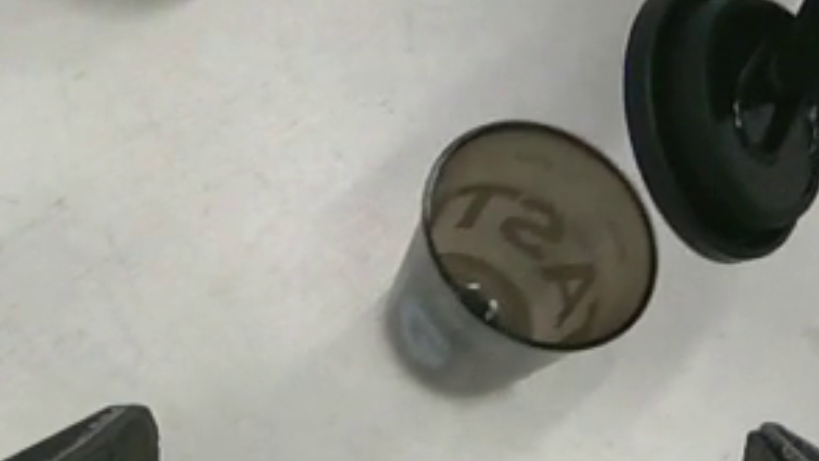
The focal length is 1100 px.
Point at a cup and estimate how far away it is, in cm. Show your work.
Position in the image: (531, 262)
Opposite edges: (488, 390), (573, 137)
Span in the image = sqrt((573 - 488)^2 + (390 - 137)^2) = 267 px
True span ≈ 10.1 cm
Distance from the camera = focal length * true span / span in the image = 1100 * 10.1 / 267 = 41.6 cm
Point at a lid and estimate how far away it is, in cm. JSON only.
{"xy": [737, 176], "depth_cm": 31.2}
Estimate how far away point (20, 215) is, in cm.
41.0
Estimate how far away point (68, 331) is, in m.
0.399
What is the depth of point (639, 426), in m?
0.471
